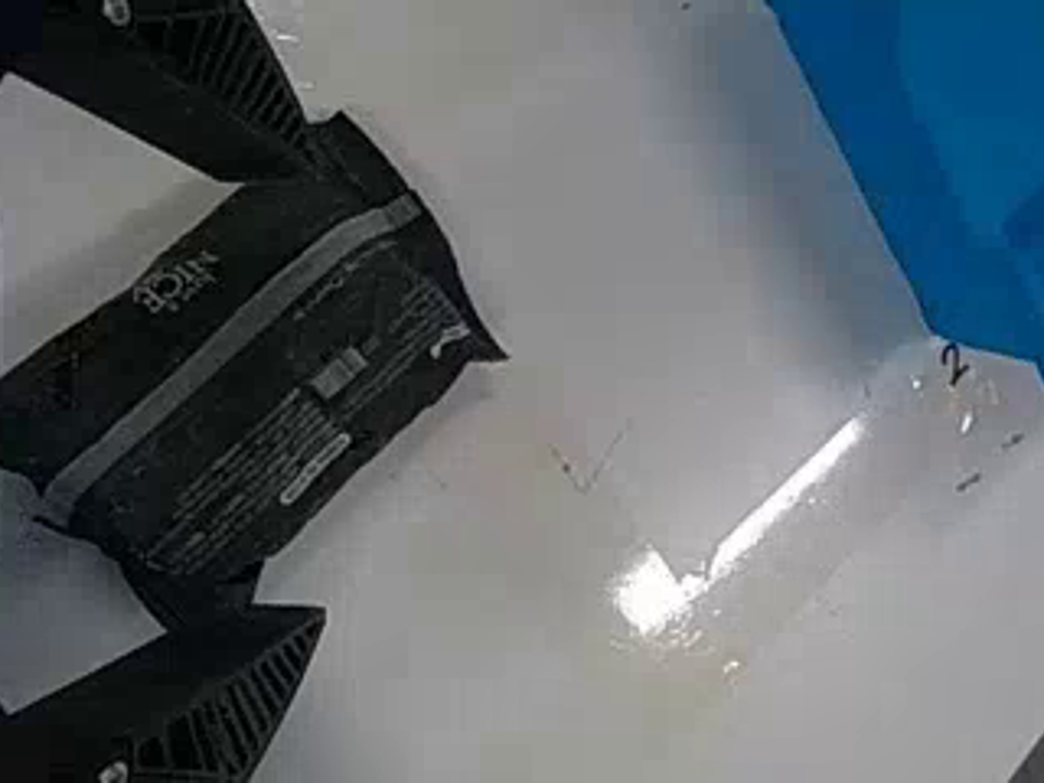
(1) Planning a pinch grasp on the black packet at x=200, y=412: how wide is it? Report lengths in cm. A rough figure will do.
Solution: Something like 8 centimeters.
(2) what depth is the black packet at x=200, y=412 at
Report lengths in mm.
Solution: 190 millimeters from the camera.
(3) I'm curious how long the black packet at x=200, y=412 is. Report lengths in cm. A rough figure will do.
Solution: close to 13 centimeters
